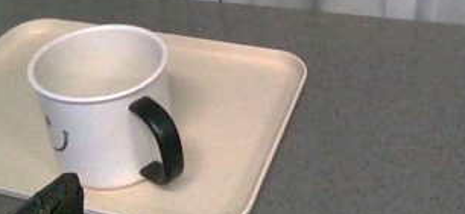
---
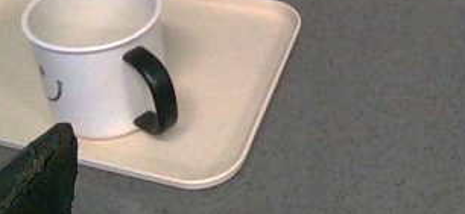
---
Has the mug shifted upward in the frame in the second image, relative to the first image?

yes

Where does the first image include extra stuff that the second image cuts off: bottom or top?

top

